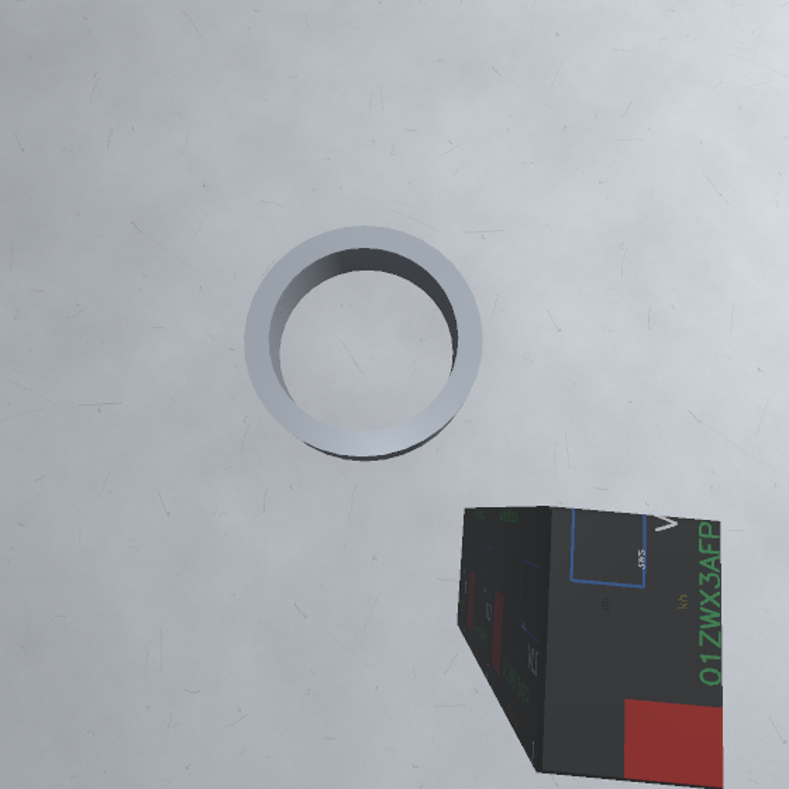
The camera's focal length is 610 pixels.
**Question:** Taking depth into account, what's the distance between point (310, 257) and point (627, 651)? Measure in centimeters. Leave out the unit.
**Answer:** 19.0

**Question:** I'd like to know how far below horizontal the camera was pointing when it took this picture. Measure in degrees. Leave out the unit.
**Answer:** 79

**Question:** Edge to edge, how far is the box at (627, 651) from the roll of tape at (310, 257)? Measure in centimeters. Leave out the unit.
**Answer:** 3.1

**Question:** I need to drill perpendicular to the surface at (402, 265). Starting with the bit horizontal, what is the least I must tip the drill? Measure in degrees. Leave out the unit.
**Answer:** 0

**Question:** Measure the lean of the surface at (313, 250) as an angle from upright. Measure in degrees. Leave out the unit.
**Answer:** 90

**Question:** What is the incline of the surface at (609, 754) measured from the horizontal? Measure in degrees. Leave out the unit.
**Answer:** 0

